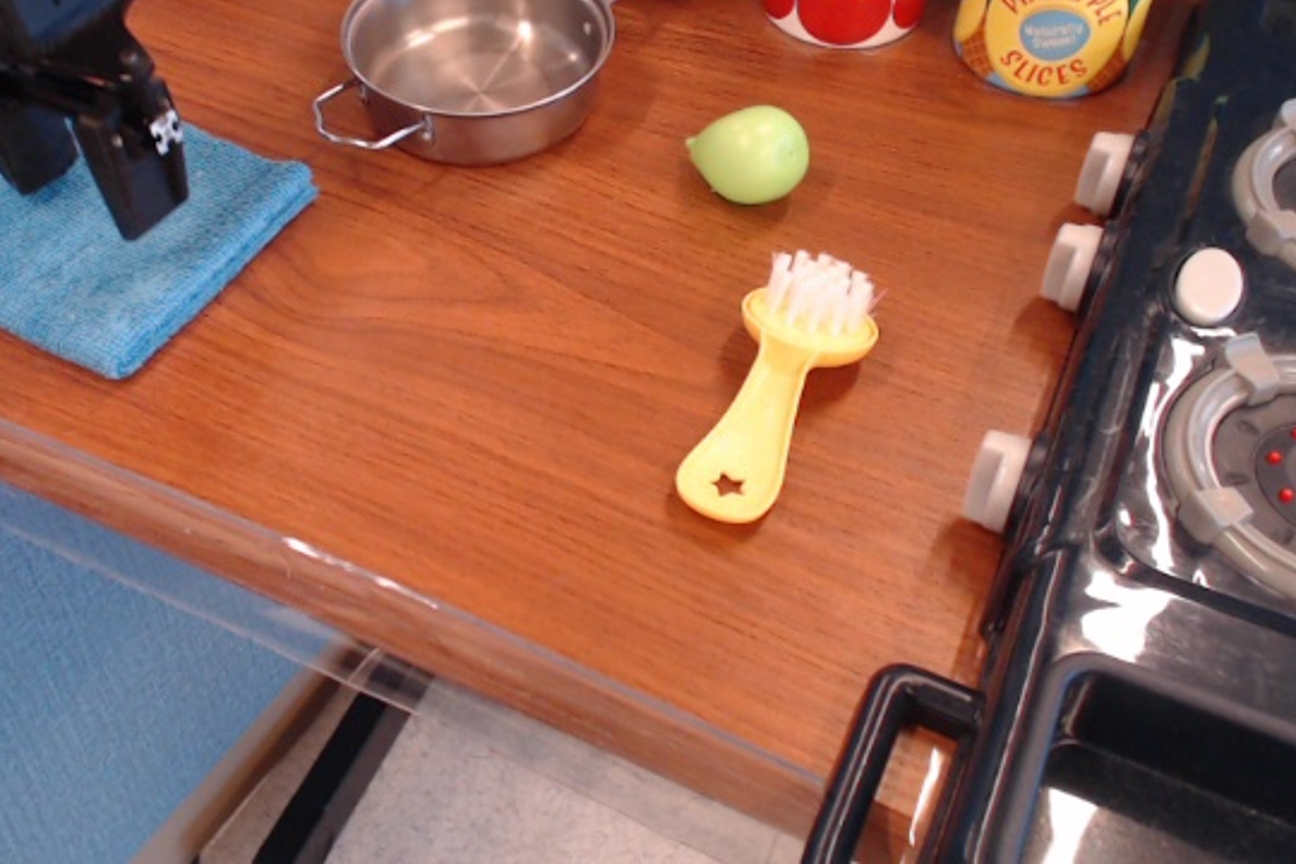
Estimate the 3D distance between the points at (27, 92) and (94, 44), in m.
0.043
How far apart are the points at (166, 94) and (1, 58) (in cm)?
5.0
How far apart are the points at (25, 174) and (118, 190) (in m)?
0.066
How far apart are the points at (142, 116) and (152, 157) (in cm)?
3.0
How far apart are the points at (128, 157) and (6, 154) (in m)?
0.071
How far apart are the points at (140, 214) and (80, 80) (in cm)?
4.6
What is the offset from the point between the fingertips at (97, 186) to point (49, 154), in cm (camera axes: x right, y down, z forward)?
-2.1, -1.2, 1.3
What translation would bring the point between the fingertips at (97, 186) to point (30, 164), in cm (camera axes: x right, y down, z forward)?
-2.5, -0.8, 0.7
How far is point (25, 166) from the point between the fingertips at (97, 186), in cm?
2.8
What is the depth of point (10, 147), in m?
0.492
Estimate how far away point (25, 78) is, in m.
0.464
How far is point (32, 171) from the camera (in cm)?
50.3
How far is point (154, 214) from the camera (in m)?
0.475
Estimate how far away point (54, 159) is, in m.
0.509
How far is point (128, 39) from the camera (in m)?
0.438
